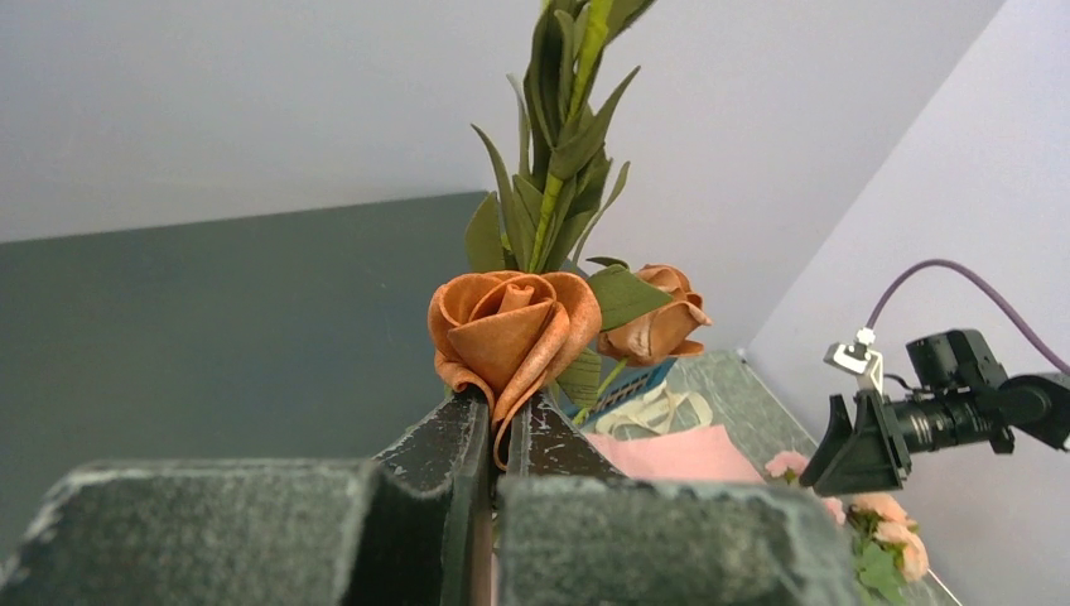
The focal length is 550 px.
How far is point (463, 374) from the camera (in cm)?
11.2
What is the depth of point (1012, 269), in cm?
75.9
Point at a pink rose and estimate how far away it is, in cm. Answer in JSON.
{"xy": [893, 533], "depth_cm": 77.6}
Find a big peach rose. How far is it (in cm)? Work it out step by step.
Pixel: (514, 322)
Edge pixels: (432, 298), (550, 379)
Size in the image = sqrt((550 - 432)**2 + (379 - 298)**2) = 143 px
Real size ~ 2.9 cm
Depth = focal length * real size / size in the image = 550 * 2.9 / 143 = 11.2 cm
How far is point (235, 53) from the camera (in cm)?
43.4
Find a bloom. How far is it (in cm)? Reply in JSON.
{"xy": [647, 340], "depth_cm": 20.0}
